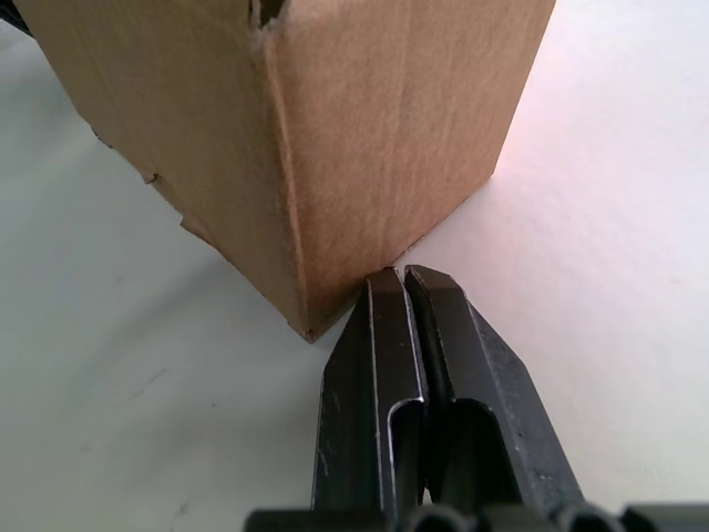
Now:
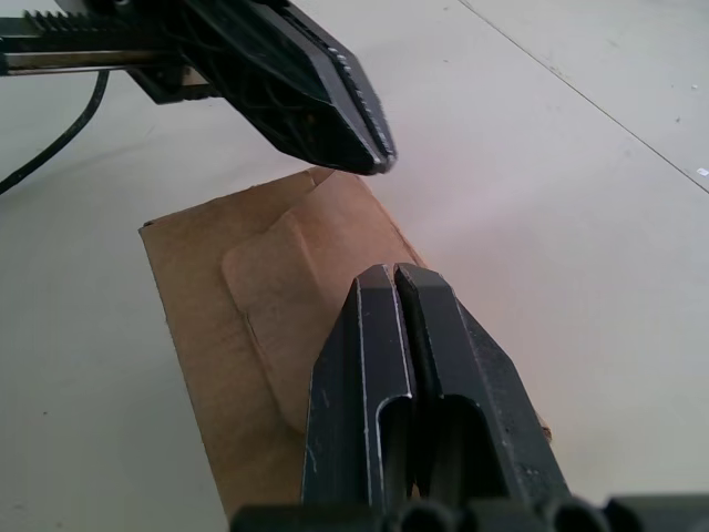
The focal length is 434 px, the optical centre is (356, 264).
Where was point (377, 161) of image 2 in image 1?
moved
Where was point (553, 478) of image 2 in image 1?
on the gripper
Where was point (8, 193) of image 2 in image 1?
out of view
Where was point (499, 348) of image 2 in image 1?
on the gripper
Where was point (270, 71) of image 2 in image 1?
out of view
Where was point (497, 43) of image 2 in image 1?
out of view
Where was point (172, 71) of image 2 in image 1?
out of view
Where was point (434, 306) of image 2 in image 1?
on the gripper
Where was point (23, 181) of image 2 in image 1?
out of view
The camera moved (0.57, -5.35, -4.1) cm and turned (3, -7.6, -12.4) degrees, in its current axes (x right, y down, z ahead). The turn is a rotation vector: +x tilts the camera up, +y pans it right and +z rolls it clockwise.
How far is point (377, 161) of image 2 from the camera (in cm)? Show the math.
Same point in image 1: it moved, so can't triangulate
Depth ≈ 10.5 cm
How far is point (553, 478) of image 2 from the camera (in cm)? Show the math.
Same point in image 1: it moves with the camera, so can't triangulate
Depth ≈ 5.5 cm
